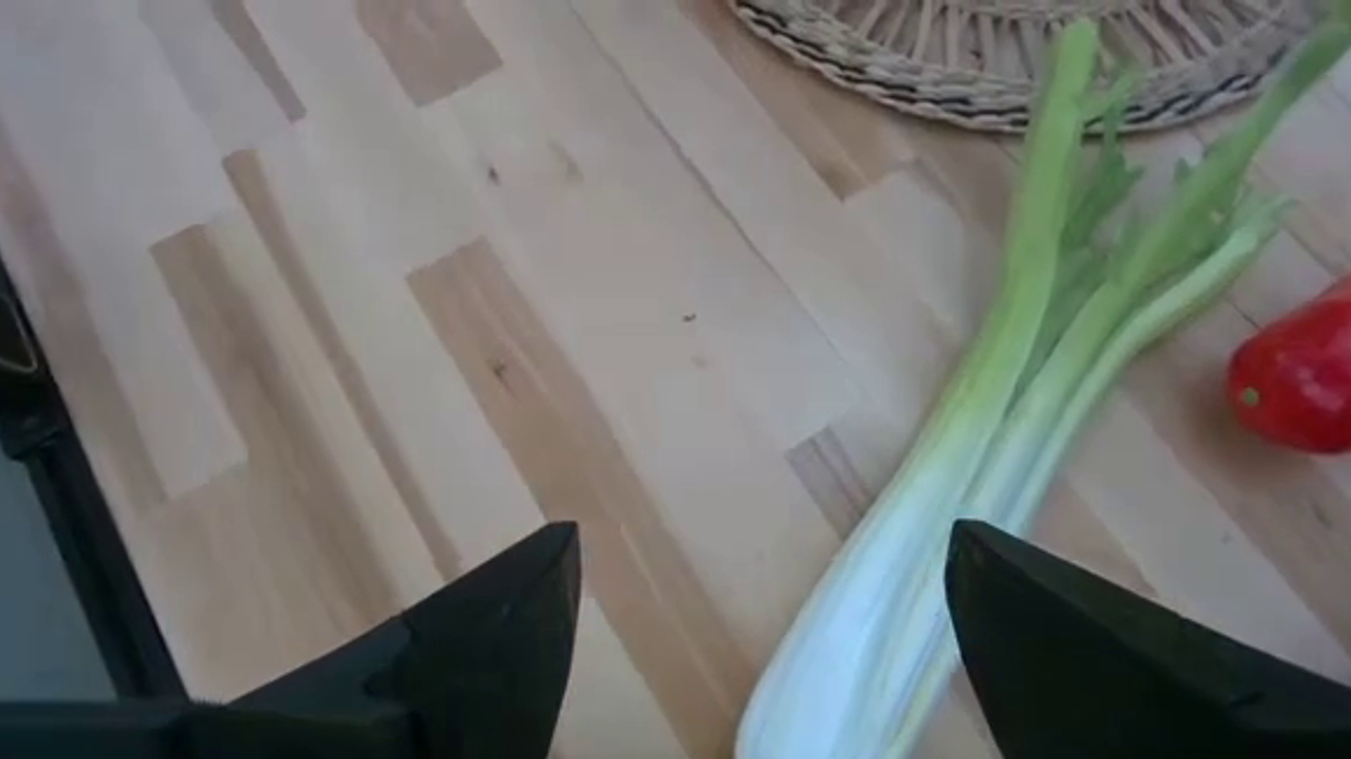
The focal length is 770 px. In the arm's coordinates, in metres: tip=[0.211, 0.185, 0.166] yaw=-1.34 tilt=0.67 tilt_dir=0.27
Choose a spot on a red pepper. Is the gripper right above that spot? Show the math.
Red pepper: at (1333, 370)
Spot straight below the gripper: (741, 621)
Offset right in the picture ≈ 0.207 m
Offset up in the picture ≈ 0.081 m
Picture right, in the arm's axes = (cos(yaw), sin(yaw)) = (cos(-1.34), sin(-1.34)) = (0.229, -0.973)
Picture up, in the arm's axes = (-sin(yaw), cos(yaw)) = (0.973, 0.229)
Move = offset right · picture right + offset up · picture up = 0.207 · (0.229, -0.973) + 0.081 · (0.973, 0.229) = (0.126, -0.183) m
Goal = tip + move = (0.211, 0.185) + (0.126, -0.183) = (0.337, 0.002) m
Length of the move = √(0.126² + (-0.183)²) = 0.222 m
Lined up (within 0.02 m)? 0.222 ≥ 0.02, so no
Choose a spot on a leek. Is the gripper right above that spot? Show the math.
Leek: at (1104, 281)
Spot straight below the gripper: (741, 621)
Offset right in the picture ≈ 0.136 m
Offset up in the picture ≈ 0.118 m
Picture right, in the arm's axes = (cos(yaw), sin(yaw)) = (cos(-1.34), sin(-1.34)) = (0.229, -0.973)
Picture up, in the arm's axes = (-sin(yaw), cos(yaw)) = (0.973, 0.229)
Move = offset right · picture right + offset up · picture up = 0.136 · (0.229, -0.973) + 0.118 · (0.973, 0.229) = (0.146, -0.105) m
Goal = tip + move = (0.211, 0.185) + (0.146, -0.105) = (0.357, 0.080) m
Length of the move = √(0.146² + (-0.105)²) = 0.180 m
Lined up (within 0.02 m)? 0.180 ≥ 0.02, so no
